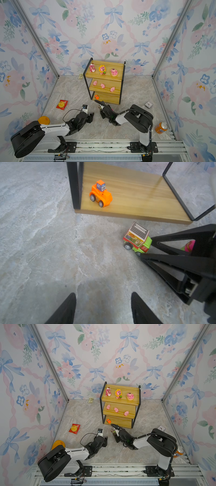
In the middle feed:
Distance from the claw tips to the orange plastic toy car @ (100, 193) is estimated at 16.8 cm.
